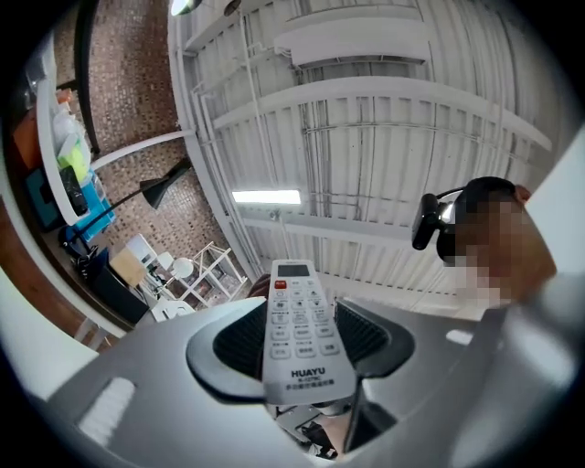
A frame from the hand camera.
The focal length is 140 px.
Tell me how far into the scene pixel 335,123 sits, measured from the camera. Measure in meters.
Somewhere near 1.46 meters.
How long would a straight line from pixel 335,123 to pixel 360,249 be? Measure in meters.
I get 2.09 meters.
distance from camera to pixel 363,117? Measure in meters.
About 1.29 meters from the camera.
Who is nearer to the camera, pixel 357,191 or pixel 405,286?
Pixel 357,191 is nearer the lens.
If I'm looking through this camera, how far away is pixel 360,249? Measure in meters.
About 2.44 meters from the camera.
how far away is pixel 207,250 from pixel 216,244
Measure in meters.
Approximately 0.27 meters.
